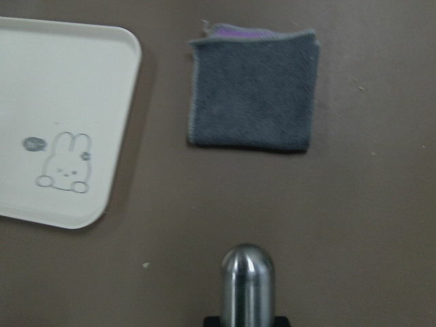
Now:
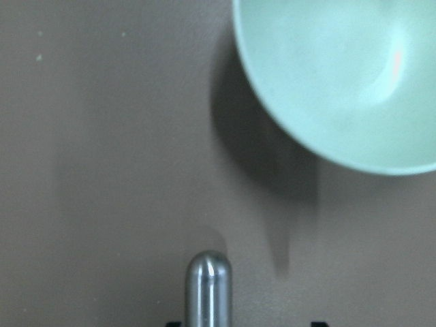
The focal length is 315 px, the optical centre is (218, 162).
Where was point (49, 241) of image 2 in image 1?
[367, 259]
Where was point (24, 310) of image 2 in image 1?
[345, 301]
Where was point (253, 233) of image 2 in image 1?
out of view
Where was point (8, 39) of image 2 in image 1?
[358, 140]
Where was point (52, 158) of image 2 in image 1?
[375, 209]
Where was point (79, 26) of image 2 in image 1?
[399, 138]
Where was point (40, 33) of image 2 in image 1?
[377, 139]
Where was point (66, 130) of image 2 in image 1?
[385, 194]
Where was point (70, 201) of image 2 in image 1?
[383, 237]
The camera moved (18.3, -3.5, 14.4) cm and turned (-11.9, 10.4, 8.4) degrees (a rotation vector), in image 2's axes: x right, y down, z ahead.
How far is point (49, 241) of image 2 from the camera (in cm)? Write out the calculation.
Match in image 1: (367, 259)
Lens distortion: small
Without the rotation = (367, 259) rotated by (11.9, -10.4, -8.4) degrees = (305, 171)
Shift in x = 305 - 49 = 256 px
Pixels from centre = 305 - 218 = 87 px
Depth = (focal length × move right - pixels from centre × move ahead) / shift = (315 × 18.3 - 87 × 14.4) / 256 = (5764.5 - 1252.8) / 256 = 4511.7 / 256 = 17.6 cm
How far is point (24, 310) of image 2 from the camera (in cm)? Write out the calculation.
Match in image 1: (345, 301)
Lens distortion: small
Without the rotation = (345, 301) rotated by (11.9, -10.4, -8.4) degrees = (289, 210)
Shift in x = 289 - 24 = 265 px
Pixels from centre = 289 - 218 = 71 px
Depth = (focal length × move right - pixels from centre × move ahead) / shift = (315 × 18.3 - 71 × 14.4) / 265 = (5764.5 - 1022.4) / 265 = 4742.1 / 265 = 17.9 cm
